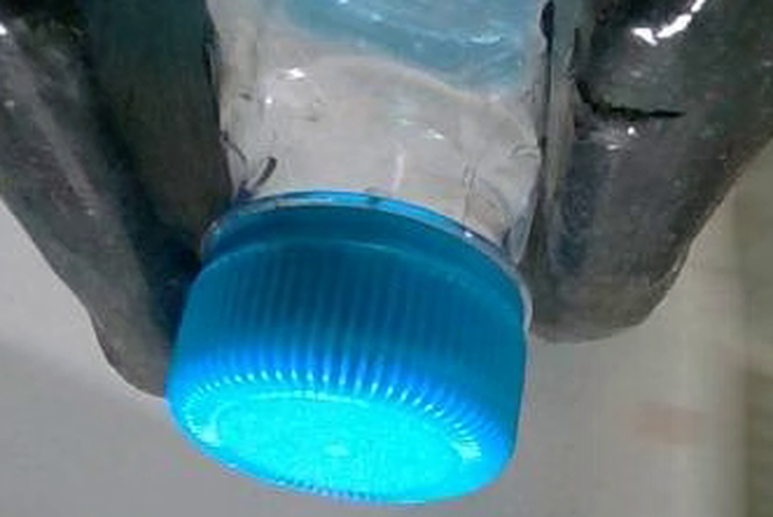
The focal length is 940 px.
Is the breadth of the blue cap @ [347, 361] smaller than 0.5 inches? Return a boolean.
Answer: false
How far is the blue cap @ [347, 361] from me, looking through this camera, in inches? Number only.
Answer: 2.6
